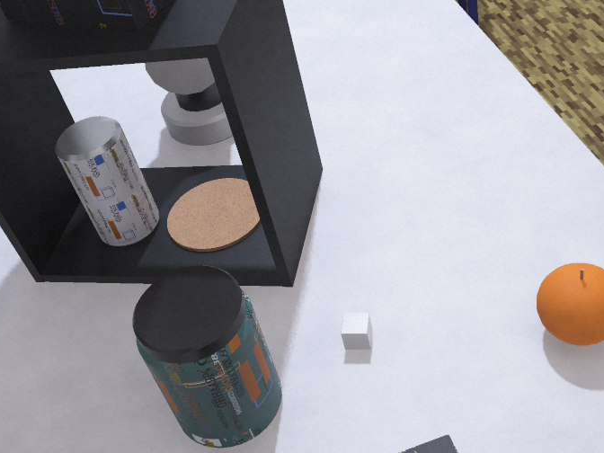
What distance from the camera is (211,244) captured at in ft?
2.547

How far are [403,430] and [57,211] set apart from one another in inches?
17.17

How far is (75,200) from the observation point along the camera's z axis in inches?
34.05

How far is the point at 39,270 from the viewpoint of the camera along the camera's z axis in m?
0.799

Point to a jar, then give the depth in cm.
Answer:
(208, 355), 54.9 cm

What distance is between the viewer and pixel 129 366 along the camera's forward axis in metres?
0.705

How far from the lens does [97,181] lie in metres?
0.740

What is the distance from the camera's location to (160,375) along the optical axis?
1.853ft

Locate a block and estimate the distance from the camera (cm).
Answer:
[357,331], 65.6 cm

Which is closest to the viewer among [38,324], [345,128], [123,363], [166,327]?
[166,327]

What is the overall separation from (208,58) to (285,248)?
0.682 feet

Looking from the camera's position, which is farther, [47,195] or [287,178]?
[47,195]

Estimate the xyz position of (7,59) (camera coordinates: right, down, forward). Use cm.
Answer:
(-22.8, -12.9, 60.7)

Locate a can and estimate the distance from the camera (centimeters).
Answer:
[108,180], 74.3 centimeters

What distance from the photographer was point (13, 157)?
2.484 ft

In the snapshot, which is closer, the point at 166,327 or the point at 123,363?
the point at 166,327

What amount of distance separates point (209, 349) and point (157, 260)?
25.3 cm

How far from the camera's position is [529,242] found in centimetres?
71.7

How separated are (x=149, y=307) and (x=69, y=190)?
1.069ft

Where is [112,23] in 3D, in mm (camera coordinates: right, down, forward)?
(-144, -154, 599)

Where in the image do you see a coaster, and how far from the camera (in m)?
(214,216), 0.805 m
